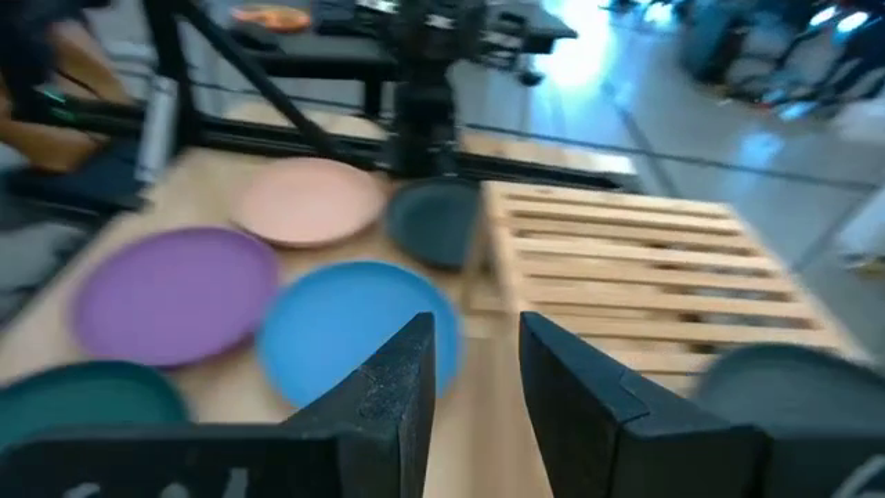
In which lateral direction, left or right, does the teal plate seen at (97, 393) sit relative to the gripper?
Answer:
left
Which way is the blue plate seen at (349, 305) from the gripper, left or right?
Answer:
left
Find the distance between the teal plate seen at (97, 393) and the camera. No need to be exact.
Answer:
about 38 cm
How far away along the pointing direction is the blue plate seen at (349, 305) from the gripper fingertips? No need to be exact.
Answer:
about 35 cm
